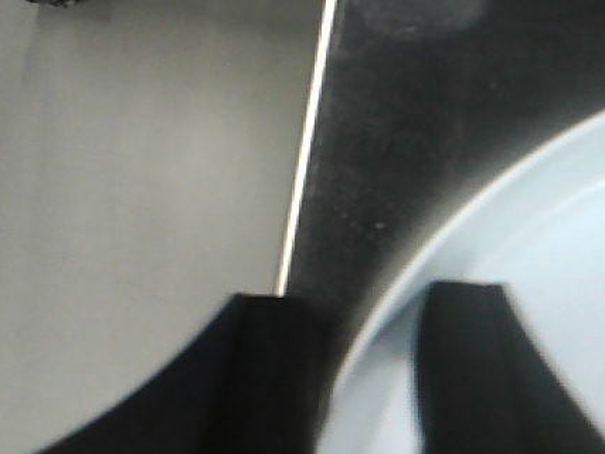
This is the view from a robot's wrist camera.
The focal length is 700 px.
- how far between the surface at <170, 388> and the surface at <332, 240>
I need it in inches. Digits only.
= 2.0
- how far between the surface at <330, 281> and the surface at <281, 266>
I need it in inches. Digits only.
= 0.5
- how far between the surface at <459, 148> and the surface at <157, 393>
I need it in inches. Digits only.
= 2.9
